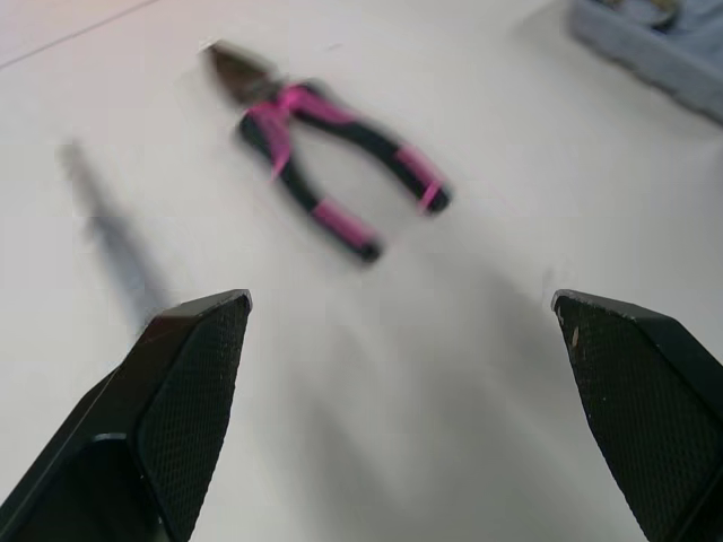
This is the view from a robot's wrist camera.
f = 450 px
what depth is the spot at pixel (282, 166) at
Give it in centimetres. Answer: The distance between the lens and the spot at pixel (282, 166) is 19.1 centimeters.
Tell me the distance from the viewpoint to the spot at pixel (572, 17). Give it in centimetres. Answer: The distance between the camera and the spot at pixel (572, 17) comes out to 23.4 centimeters.
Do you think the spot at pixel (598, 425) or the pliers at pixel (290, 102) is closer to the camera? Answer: Depth-wise, of the spot at pixel (598, 425) and the pliers at pixel (290, 102), the nearer is the spot at pixel (598, 425).
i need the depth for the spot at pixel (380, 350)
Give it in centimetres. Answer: From the lens, the spot at pixel (380, 350) is about 16.5 centimeters away.
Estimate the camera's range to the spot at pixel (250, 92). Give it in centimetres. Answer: The distance from the camera to the spot at pixel (250, 92) is 21.5 centimeters.
